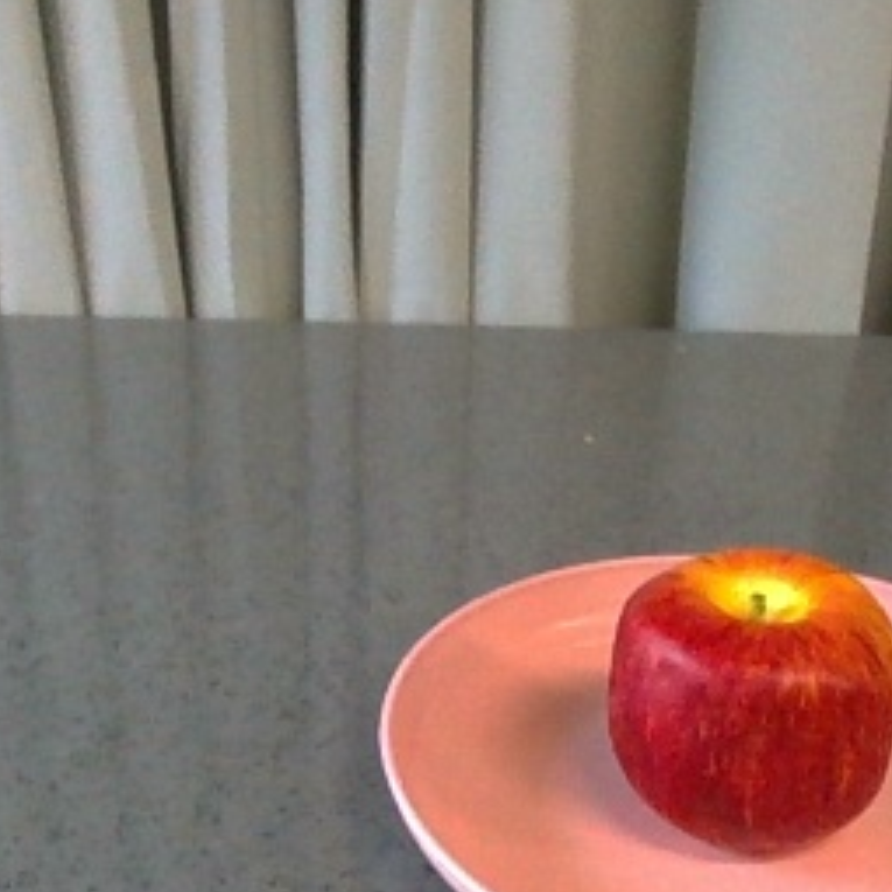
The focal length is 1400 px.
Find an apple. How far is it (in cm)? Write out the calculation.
Pixel: (753, 655)
Edges: (757, 550), (757, 855)
Span in the image = 855 - 550 = 305 px
Actual span ≈ 7.3 cm
Distance = focal length × actual span / span in the image = 1400 × 7.3 / 305 = 33.5 cm
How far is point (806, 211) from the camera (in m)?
0.69
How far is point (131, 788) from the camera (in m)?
0.37
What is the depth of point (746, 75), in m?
0.67
